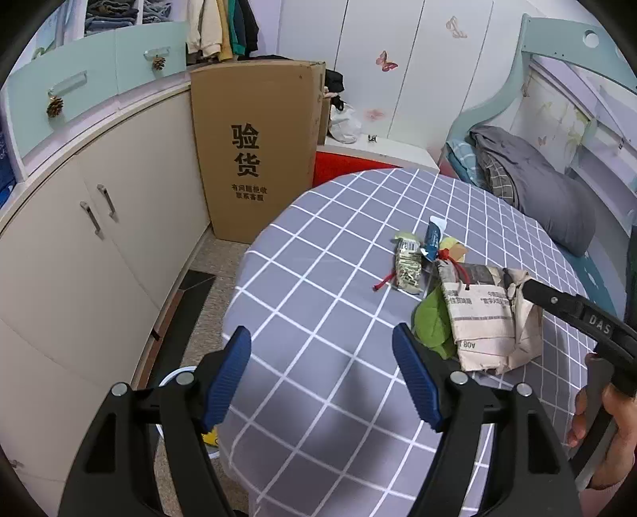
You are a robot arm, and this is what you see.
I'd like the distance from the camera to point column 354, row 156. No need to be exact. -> approximately 46 inches
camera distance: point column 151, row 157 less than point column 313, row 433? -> no
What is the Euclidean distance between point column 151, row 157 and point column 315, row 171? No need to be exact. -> approximately 33 inches
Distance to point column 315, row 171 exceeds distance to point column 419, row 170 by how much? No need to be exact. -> approximately 34 inches
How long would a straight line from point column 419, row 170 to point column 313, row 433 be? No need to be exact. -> approximately 16 inches
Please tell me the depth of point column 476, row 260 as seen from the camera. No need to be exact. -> approximately 10 inches
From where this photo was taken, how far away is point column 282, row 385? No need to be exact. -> approximately 6 inches
